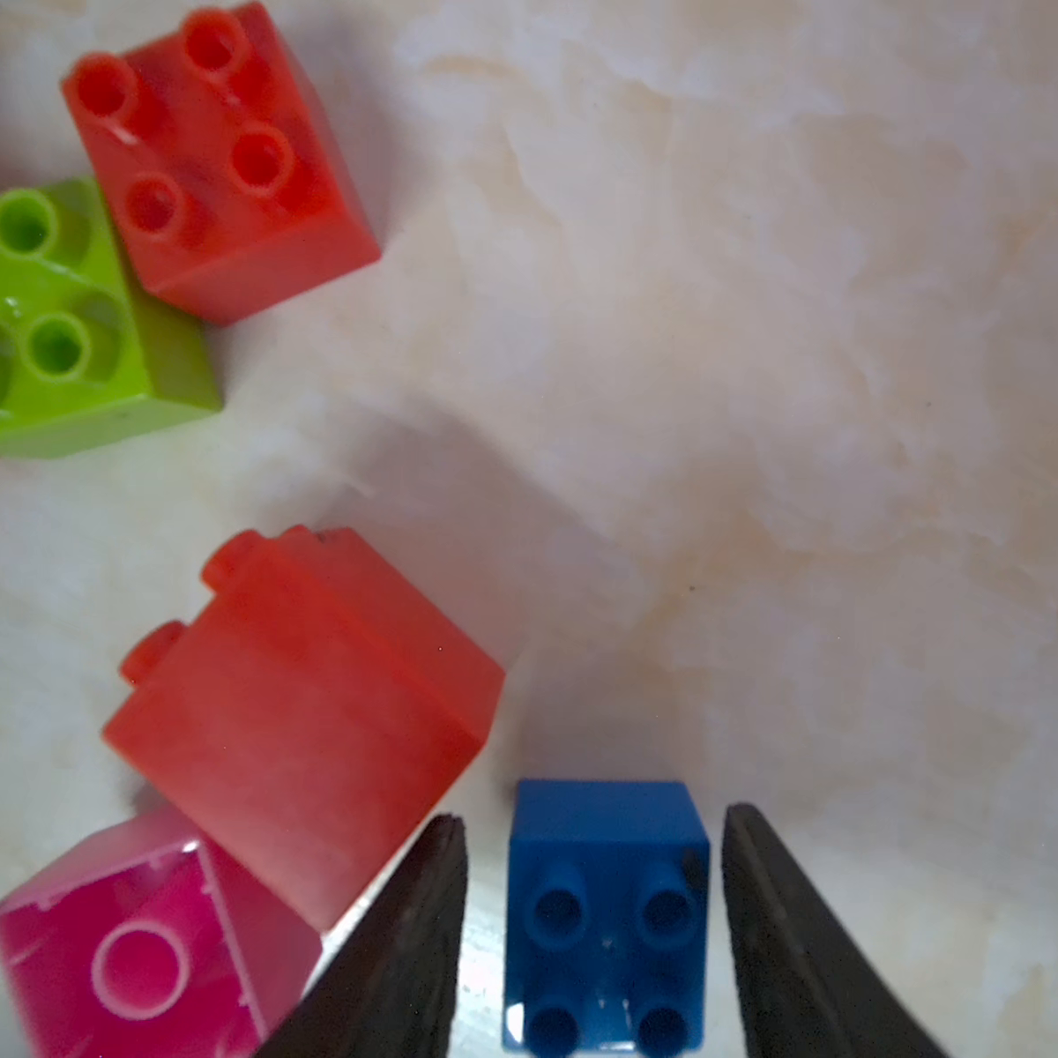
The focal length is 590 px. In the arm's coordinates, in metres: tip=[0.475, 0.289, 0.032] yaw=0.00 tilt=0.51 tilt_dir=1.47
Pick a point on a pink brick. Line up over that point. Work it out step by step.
Pink brick: at (136, 951)
Spot straight below the gripper: (597, 847)
Gap right in the image ≈ -0.070 m
Gap up in the image ≈ -0.013 m
Image right, in the arm's axes = (cos(yaw), sin(yaw)) = (cos(0.00), sin(0.00)) = (1.000, 0.000)
Image up, in the arm's axes = (-sin(yaw), cos(yaw)) = (0.000, 1.000)
Move = gap right × image right + gap up × image up = -0.070 × (1.000, 0.000) + (-0.013) × (0.000, 1.000) = (-0.070, -0.013) m
Target = tip + move = (0.475, 0.289) + (-0.070, -0.013) = (0.405, 0.276) m
Distance to move = √((-0.070)² + (-0.013)²) = 0.071 m
Lined up to begin with (within 0.02 m)? 0.071 ≥ 0.02, so no
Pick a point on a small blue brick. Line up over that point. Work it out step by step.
Small blue brick: at (607, 909)
Spot straight below the gripper: (597, 847)
Gap right in the image ≈ 0.002 m
Gap up in the image ≈ -0.006 m
Image right, in the arm's axes = (cos(yaw), sin(yaw)) = (cos(0.00), sin(0.00)) = (1.000, 0.000)
Image up, in the arm's axes = (-sin(yaw), cos(yaw)) = (0.000, 1.000)
Move = gap right × image right + gap up × image up = 0.002 × (1.000, 0.000) + (-0.006) × (0.000, 1.000) = (0.002, -0.006) m
Target = tip + move = (0.475, 0.289) + (0.002, -0.006) = (0.477, 0.283) m
Distance to move = √(0.002² + (-0.006)²) = 0.006 m
Lined up to begin with (within 0.02 m)? 0.006 < 0.02, so yes
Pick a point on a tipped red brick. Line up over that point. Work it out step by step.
Tipped red brick: at (310, 715)
Spot straight below the gripper: (597, 847)
Gap right in the image ≈ -0.039 m
Gap up in the image ≈ 0.024 m
Image right, in the arm's axes = (cos(yaw), sin(yaw)) = (cos(0.00), sin(0.00)) = (1.000, 0.000)
Image up, in the arm's axes = (-sin(yaw), cos(yaw)) = (0.000, 1.000)
Move = gap right × image right + gap up × image up = -0.039 × (1.000, 0.000) + 0.024 × (0.000, 1.000) = (-0.039, 0.024) m
Target = tip + move = (0.475, 0.289) + (-0.039, 0.024) = (0.436, 0.313) m
Distance to move = √((-0.039)² + 0.024²) = 0.046 m
Lined up to begin with (within 0.02 m)? 0.046 ≥ 0.02, so no
